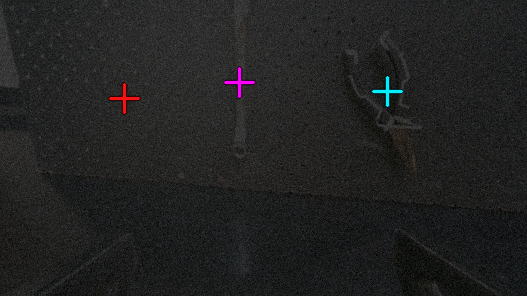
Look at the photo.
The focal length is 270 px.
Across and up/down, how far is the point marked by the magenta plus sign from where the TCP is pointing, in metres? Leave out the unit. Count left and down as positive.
[0.035, -0.006]
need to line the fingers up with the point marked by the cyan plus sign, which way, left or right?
right
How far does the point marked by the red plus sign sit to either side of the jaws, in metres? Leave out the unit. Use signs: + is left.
0.183
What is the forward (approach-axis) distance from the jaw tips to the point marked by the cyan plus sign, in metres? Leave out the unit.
0.234
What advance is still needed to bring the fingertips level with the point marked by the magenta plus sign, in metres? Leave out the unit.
0.232
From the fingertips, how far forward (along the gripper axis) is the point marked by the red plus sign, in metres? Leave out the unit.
0.243
